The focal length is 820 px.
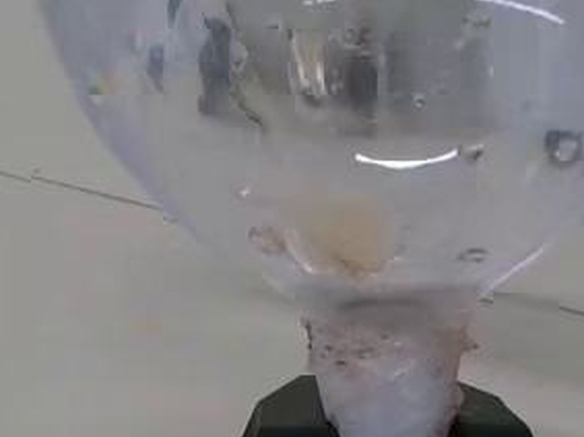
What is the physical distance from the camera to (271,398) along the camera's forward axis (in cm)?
8.2

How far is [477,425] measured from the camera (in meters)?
0.08

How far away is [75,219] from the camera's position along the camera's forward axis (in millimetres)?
199

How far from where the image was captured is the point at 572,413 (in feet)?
0.54

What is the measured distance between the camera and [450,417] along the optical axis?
0.08m

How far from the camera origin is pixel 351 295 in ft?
0.26

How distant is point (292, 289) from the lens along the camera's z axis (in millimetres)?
81
